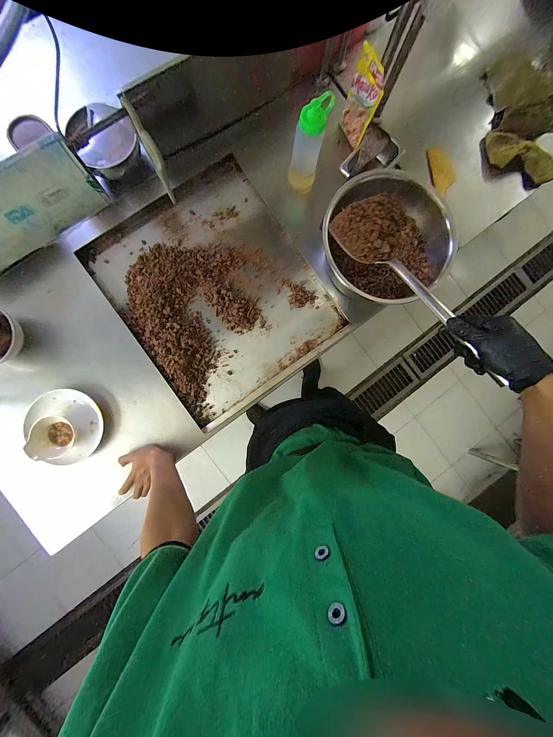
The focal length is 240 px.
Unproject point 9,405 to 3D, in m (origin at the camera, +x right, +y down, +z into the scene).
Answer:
(-0.736, 0.101, 0.658)

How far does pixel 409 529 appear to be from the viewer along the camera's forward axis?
25.0 cm

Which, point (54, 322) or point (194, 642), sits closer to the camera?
point (194, 642)

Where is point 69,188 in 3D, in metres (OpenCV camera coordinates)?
(-0.294, -0.256, 0.340)

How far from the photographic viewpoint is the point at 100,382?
0.660 metres

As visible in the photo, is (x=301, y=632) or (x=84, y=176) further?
(x=84, y=176)

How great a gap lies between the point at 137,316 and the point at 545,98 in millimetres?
1418

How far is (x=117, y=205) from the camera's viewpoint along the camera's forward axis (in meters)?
0.754

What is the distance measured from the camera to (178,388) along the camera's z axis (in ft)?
2.140

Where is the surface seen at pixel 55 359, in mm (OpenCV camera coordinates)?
(-617, -24, 667)

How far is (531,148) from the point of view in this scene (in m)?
0.781

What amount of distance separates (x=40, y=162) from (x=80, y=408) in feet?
1.813

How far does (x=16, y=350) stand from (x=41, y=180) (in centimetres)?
51.1

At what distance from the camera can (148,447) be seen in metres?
0.652

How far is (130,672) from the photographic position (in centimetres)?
19.2

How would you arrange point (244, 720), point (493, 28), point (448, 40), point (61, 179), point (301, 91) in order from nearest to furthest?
1. point (244, 720)
2. point (61, 179)
3. point (301, 91)
4. point (448, 40)
5. point (493, 28)

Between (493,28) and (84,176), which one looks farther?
(493,28)

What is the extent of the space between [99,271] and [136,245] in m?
0.126

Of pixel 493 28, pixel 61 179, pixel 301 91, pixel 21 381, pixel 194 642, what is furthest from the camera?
pixel 493 28

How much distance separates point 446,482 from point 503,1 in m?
2.304

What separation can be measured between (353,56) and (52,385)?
1.368 metres

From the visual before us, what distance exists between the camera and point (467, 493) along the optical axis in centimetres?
153.7

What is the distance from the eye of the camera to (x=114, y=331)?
2.145ft
